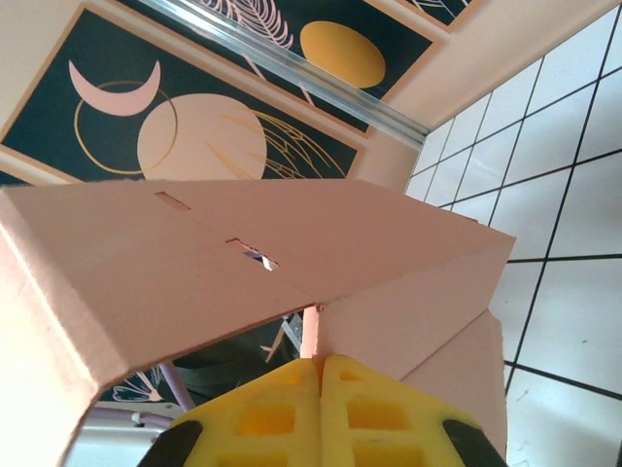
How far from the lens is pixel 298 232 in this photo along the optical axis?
0.407ft

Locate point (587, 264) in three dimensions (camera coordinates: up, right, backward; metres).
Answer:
(-0.022, 0.224, -0.308)

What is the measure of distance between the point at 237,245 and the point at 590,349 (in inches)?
11.52

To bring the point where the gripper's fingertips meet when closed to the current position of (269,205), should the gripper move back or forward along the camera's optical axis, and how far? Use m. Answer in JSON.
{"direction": "forward", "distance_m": 0.052}

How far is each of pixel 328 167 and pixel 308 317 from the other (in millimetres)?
757

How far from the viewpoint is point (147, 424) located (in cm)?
30.8

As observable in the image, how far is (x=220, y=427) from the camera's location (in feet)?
0.204

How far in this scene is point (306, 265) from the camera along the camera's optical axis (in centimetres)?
10.2

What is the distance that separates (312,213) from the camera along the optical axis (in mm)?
149

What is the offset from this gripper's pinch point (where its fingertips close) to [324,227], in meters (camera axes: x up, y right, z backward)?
(0.038, 0.003, -0.042)

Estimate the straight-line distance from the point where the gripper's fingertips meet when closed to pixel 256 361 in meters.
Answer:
0.196

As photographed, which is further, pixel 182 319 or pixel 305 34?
pixel 305 34

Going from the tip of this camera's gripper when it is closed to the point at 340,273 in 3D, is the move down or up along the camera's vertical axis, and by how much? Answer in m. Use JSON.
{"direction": "up", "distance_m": 0.025}

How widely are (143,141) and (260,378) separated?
0.769 m

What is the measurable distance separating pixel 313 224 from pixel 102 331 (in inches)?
3.29

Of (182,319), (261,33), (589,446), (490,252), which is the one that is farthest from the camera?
(261,33)

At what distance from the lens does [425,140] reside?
0.788m

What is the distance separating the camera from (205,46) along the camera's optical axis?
2.577 ft

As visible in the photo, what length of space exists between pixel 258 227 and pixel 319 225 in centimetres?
2.5

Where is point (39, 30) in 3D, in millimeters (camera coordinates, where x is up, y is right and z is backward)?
(389, -511, -717)

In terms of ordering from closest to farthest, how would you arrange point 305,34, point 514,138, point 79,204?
point 79,204 → point 514,138 → point 305,34

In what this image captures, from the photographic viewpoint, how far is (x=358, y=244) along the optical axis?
0.413 feet

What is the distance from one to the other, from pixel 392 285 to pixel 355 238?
0.092 feet

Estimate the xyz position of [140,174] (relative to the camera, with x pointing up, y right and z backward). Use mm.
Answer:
(122, -330, -740)

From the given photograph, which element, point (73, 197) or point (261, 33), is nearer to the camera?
point (73, 197)

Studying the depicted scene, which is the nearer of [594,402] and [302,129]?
[594,402]

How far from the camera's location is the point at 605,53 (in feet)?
1.295
